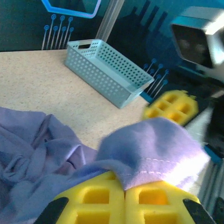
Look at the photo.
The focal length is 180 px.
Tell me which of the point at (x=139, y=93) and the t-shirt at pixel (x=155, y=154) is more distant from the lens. The point at (x=139, y=93) is further.
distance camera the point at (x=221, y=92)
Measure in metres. 0.154 metres, roughly.
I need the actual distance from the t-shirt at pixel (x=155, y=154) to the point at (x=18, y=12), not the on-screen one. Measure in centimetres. Approximately 61.5 centimetres.
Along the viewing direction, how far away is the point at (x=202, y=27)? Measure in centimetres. It's about 12.5 centimetres away.
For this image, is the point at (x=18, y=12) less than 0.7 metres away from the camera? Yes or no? Yes.
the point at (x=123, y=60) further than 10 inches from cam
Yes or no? Yes.
